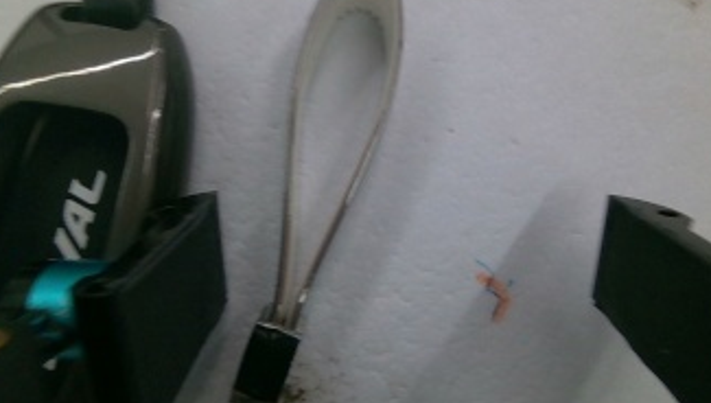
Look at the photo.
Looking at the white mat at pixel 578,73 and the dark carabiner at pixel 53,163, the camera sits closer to the dark carabiner.
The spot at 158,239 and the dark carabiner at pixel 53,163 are 0.036 metres apart.
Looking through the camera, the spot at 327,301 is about 0.103 metres away.
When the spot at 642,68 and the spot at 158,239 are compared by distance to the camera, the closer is the spot at 158,239.
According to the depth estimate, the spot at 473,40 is 0.114 metres from the camera.
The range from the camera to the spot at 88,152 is 0.092 metres.
